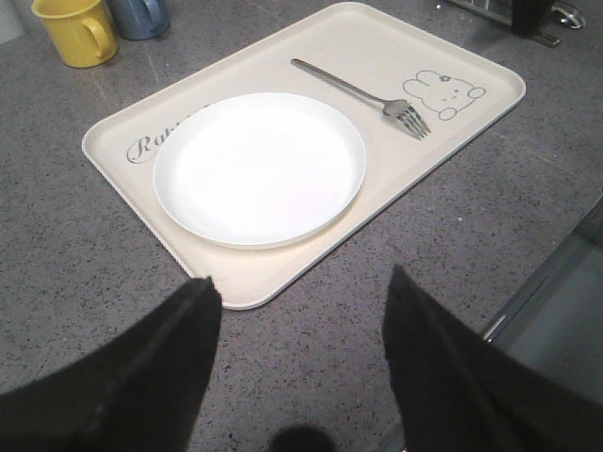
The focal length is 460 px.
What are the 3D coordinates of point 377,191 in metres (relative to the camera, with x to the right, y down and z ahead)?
(0.064, -0.012, 0.394)

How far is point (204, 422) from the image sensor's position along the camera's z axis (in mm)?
285

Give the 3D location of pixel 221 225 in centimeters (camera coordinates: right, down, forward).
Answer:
(-6.5, 1.7, 37.4)

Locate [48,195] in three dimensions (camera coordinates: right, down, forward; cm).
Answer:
(-22.8, -0.9, 41.8)

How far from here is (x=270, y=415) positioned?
0.286 meters

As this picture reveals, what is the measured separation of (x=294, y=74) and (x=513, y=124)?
0.753ft

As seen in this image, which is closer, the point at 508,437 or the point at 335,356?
the point at 508,437

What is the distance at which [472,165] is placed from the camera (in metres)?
0.409

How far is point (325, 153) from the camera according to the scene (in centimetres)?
42.0

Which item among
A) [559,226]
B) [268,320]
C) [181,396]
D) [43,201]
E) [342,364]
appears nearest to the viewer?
[181,396]

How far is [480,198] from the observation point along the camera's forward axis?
38.5 cm

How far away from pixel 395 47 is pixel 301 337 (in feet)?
1.187

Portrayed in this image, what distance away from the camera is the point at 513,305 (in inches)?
13.09

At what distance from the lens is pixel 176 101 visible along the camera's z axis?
49.1 centimetres

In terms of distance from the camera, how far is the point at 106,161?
1.436 feet

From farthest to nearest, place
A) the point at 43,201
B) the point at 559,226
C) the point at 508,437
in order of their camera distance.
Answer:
the point at 43,201 → the point at 559,226 → the point at 508,437

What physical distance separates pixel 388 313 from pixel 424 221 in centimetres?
26.1

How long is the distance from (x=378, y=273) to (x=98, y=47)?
413 millimetres

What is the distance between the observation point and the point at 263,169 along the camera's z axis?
41.4 centimetres

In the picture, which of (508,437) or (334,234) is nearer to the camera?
(508,437)

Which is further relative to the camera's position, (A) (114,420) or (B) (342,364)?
(B) (342,364)

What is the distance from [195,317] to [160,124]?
1.314 feet

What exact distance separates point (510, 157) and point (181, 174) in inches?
11.53
